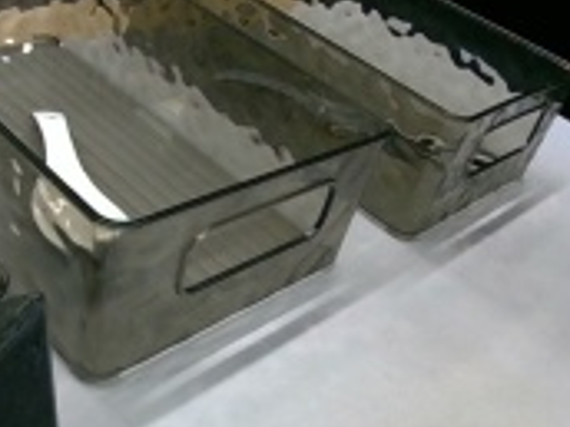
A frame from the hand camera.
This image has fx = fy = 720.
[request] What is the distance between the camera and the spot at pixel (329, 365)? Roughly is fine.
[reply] 30 cm
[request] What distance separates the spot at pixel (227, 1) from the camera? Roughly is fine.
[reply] 42 cm
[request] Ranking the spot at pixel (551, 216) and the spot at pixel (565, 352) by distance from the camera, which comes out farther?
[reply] the spot at pixel (551, 216)
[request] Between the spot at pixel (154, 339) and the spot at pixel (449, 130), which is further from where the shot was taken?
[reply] the spot at pixel (449, 130)
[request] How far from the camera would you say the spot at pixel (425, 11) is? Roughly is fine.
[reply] 51 cm
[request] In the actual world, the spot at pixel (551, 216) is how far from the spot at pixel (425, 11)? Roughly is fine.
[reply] 17 cm
